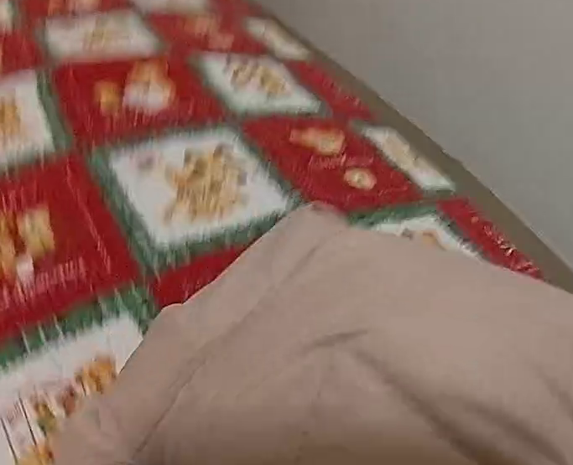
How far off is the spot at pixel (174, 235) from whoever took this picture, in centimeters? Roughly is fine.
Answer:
Maybe 24 cm.
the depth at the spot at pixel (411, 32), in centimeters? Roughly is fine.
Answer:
Roughly 121 cm from the viewpoint.
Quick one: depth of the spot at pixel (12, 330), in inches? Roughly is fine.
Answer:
Approximately 7 in.
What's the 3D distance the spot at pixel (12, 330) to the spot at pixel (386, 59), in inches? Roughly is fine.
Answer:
It comes to 51 in.
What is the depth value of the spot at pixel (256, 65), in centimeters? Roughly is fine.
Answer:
Maybe 39 cm.
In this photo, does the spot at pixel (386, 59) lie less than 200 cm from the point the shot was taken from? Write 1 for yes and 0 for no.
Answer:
1
